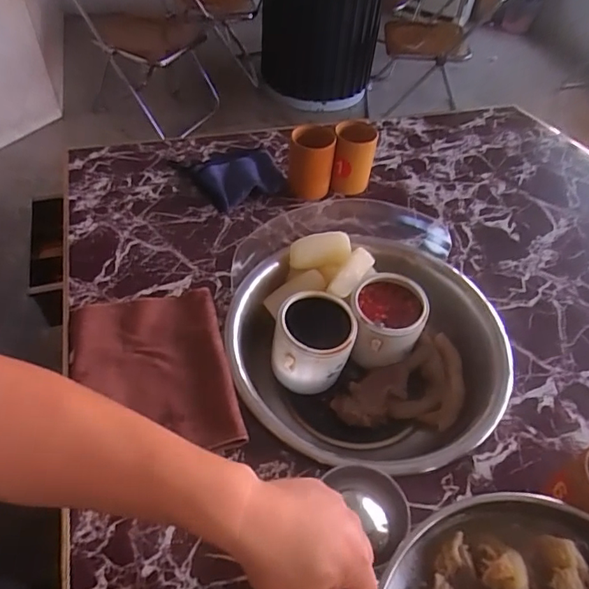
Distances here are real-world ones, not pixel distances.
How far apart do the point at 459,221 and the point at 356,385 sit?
38.5 cm

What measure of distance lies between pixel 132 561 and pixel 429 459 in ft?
1.249

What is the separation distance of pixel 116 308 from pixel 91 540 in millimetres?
325

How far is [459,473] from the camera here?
2.140 feet

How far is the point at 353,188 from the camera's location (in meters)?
0.991

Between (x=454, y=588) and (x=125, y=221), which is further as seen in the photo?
(x=125, y=221)

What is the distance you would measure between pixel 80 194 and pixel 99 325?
1.082 ft

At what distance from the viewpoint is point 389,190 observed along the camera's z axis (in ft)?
3.376

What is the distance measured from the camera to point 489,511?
0.556 meters

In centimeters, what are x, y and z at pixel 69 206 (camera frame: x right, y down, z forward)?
(-43.0, -16.9, 94.7)

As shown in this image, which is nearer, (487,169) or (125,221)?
(125,221)

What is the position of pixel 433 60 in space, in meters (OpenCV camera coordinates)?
(0.641, -1.075, 2.278)

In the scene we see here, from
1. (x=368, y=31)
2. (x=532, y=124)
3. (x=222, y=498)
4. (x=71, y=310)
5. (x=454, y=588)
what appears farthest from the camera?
(x=368, y=31)

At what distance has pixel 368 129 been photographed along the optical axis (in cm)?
89.1

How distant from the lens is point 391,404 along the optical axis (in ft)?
2.686

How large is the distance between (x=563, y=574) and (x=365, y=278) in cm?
48.3

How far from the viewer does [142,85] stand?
103.43 inches

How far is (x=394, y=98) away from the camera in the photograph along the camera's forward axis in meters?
2.660

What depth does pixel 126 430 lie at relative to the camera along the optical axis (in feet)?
1.138

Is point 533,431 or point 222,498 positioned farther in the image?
point 533,431

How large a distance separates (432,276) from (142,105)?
2.154m

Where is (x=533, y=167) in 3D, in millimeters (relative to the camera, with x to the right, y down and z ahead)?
(529, -282, 1096)

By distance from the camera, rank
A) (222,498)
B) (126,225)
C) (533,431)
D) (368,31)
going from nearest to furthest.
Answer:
(222,498) < (533,431) < (126,225) < (368,31)
